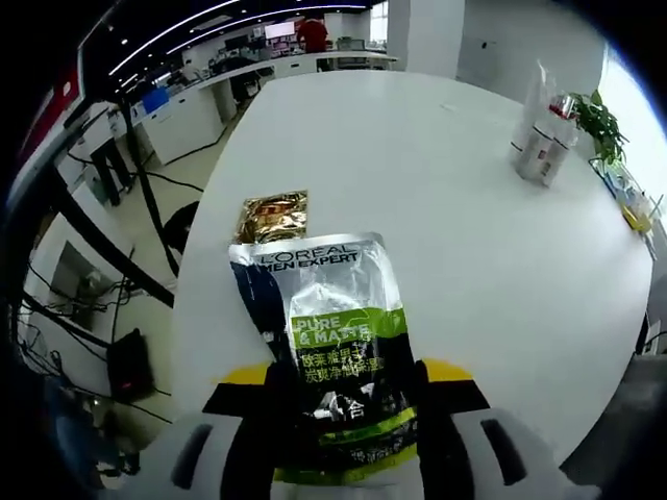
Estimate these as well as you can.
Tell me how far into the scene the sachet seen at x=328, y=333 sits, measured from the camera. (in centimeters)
11.3 cm

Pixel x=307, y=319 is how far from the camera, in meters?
0.117 m

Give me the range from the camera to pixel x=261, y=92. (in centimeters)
48.0 cm

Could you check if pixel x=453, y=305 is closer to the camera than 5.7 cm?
no

